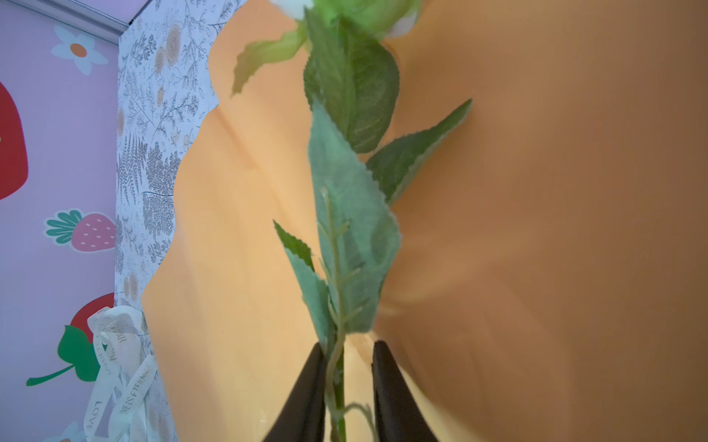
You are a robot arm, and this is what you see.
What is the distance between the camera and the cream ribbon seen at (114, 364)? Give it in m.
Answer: That's 0.366 meters.
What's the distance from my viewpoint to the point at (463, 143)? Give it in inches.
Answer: Approximately 3.5 inches.
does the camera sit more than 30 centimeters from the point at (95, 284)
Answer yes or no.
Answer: yes
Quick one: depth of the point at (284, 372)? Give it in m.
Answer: 0.151 meters, roughly.
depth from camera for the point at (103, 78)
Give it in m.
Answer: 0.428 meters, roughly.
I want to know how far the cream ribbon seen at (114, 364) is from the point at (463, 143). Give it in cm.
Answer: About 52.9 centimeters apart.
